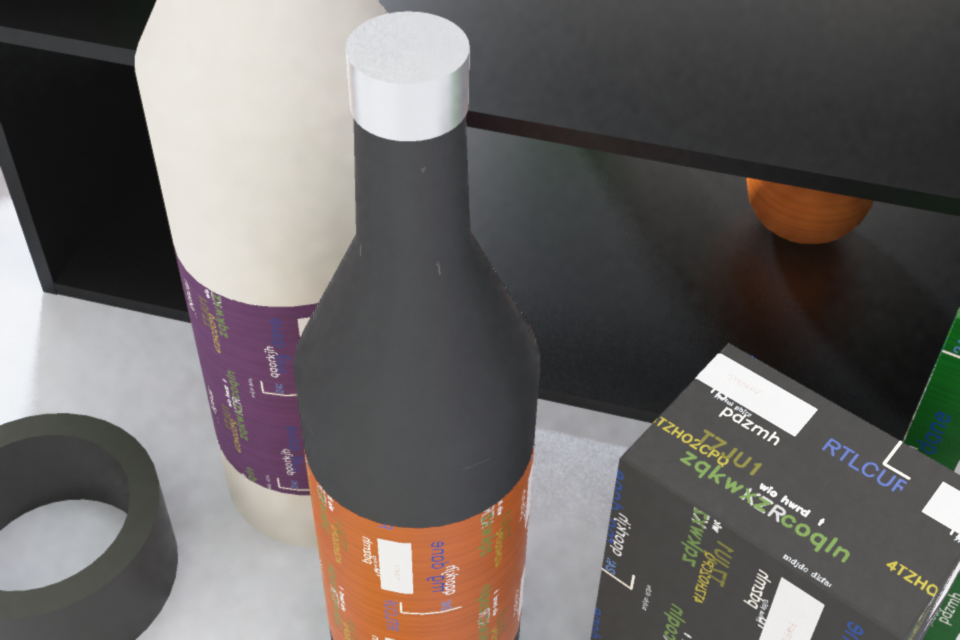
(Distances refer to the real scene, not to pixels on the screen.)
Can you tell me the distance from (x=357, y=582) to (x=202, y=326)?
0.118 metres

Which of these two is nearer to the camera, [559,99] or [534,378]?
[534,378]

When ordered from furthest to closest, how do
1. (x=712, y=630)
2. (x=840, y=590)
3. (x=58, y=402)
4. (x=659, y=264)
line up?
(x=659, y=264) > (x=58, y=402) > (x=712, y=630) > (x=840, y=590)

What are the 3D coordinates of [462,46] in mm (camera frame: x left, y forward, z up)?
(4, 308, 66)

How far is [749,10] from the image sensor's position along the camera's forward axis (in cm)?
55.6

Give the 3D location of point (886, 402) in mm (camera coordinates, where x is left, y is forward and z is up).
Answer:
(-196, 613, -40)

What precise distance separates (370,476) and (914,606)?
0.160 metres

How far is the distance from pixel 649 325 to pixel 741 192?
12.0 cm

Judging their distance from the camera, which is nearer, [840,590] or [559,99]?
[840,590]

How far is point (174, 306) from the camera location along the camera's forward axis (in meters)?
0.649

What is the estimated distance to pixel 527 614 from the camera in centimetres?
54.1

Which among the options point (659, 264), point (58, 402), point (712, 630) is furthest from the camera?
point (659, 264)

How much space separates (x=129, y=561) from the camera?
0.501 metres

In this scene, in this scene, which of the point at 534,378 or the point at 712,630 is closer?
the point at 534,378

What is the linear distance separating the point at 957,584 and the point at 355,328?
274mm

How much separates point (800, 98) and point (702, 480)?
0.196m

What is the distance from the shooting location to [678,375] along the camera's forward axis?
623 millimetres

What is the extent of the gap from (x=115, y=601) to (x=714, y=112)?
0.308 meters

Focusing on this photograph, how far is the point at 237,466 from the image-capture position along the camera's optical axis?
1.763 feet

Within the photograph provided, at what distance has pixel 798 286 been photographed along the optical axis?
666 mm

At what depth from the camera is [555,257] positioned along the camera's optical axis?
678mm

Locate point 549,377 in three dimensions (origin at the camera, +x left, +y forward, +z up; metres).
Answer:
(-0.034, 0.621, -0.028)

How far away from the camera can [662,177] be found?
724mm
